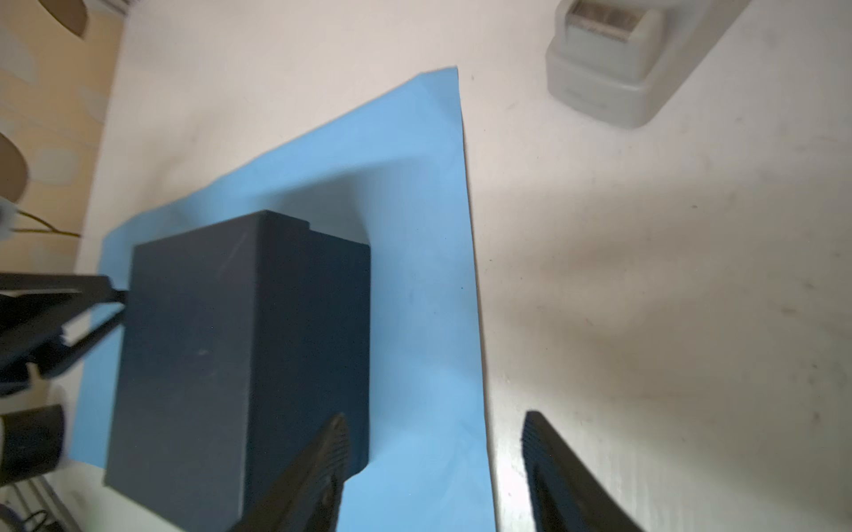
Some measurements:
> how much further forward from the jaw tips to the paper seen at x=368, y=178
14.5 cm
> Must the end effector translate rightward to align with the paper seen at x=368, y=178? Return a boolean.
False
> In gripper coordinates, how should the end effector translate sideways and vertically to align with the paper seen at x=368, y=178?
Left 4.4 cm; up 4.2 cm
